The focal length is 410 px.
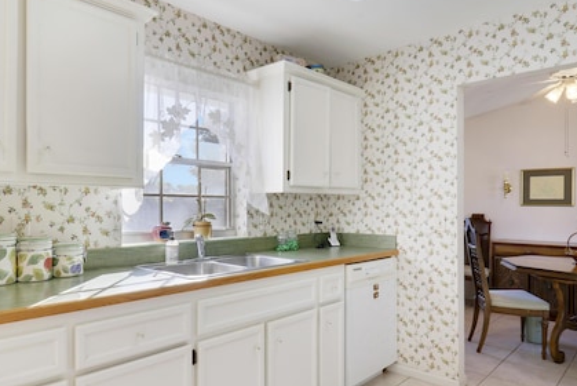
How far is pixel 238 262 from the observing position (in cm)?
261

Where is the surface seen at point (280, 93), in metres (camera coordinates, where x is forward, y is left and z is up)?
(2.78, 0.06, 0.67)

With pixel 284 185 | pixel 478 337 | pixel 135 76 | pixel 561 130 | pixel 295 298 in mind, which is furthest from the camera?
pixel 561 130

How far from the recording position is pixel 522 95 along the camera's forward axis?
5.24 meters

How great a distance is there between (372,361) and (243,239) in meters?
1.26

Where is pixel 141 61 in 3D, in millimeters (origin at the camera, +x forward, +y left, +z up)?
(1948, 709, 627)

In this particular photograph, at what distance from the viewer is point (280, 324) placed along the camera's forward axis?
7.08 ft

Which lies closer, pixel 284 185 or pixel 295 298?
pixel 295 298

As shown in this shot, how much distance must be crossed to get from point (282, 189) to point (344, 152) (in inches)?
28.3

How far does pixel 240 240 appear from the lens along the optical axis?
9.26ft

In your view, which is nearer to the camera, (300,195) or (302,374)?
(302,374)

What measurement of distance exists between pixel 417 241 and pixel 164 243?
1850mm

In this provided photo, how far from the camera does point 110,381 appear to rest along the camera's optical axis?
4.76 feet

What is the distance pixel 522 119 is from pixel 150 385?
5.73m

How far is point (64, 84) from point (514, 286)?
5530 millimetres

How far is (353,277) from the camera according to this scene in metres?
2.71

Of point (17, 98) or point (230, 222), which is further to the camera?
point (230, 222)

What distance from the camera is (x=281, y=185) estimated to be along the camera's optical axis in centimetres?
277

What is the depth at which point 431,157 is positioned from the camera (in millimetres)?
3046

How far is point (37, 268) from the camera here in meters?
1.70

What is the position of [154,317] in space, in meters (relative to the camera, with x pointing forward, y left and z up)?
(1.61, 0.54, -0.50)

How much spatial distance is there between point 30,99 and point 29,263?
0.69 metres

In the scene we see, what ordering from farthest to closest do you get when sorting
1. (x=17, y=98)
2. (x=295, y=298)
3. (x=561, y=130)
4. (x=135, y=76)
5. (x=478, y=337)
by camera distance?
(x=561, y=130) → (x=478, y=337) → (x=295, y=298) → (x=135, y=76) → (x=17, y=98)
